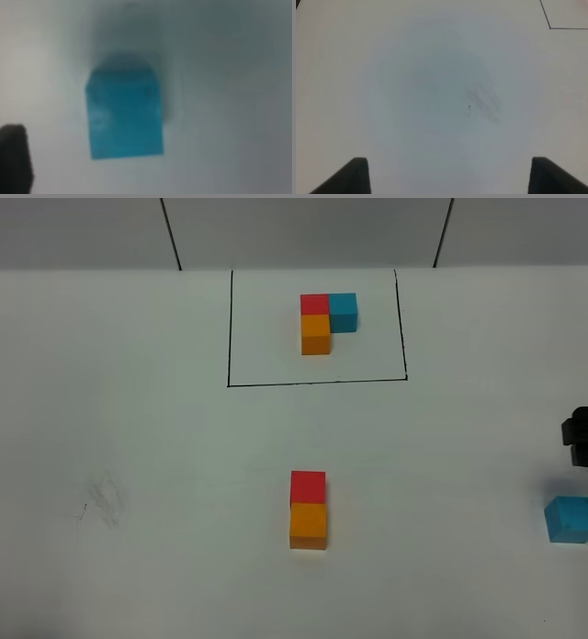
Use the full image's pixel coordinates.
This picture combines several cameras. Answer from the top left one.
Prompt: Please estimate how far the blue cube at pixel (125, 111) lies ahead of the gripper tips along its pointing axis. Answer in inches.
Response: 3

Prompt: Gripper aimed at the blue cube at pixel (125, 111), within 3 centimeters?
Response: No.

